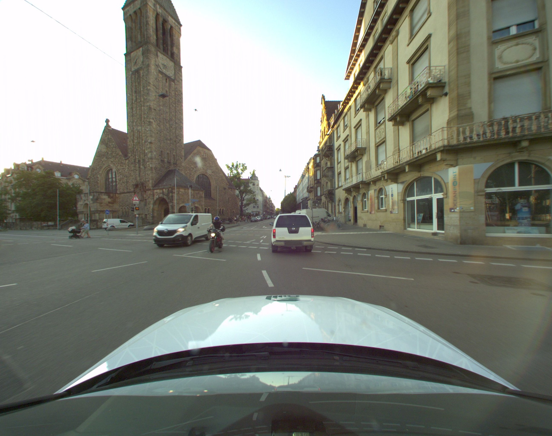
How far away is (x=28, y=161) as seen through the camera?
67.8 m

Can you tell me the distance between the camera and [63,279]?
5.55 meters

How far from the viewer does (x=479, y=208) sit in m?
9.69

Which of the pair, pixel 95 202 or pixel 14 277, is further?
pixel 95 202

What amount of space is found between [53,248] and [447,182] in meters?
22.3

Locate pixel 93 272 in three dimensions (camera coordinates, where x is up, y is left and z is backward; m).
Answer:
(-1.66, 5.58, -6.19)

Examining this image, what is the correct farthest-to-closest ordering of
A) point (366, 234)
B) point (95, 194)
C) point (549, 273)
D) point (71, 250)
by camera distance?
1. point (95, 194)
2. point (366, 234)
3. point (71, 250)
4. point (549, 273)

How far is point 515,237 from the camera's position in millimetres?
9190

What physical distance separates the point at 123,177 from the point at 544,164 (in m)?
52.2

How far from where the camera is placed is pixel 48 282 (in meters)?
5.29

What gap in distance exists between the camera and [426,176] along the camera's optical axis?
1246 cm

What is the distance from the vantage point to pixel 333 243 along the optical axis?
12.1 m

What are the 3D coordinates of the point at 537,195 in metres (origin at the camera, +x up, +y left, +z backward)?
(1.29, -15.67, -12.56)

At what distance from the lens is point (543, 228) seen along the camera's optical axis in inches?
381

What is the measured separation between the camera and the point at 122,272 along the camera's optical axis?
6074 millimetres

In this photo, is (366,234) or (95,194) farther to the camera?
(95,194)

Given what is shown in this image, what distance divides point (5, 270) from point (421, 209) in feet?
70.7

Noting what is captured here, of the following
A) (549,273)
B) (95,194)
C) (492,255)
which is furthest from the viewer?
(95,194)

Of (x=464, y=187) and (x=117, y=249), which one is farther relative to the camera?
(x=117, y=249)

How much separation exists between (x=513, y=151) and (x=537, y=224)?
11.5 feet

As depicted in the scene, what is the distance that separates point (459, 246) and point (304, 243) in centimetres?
723

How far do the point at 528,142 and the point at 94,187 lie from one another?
61882 millimetres

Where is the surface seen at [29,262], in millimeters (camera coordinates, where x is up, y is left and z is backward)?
(-1738, 9691, -8008)
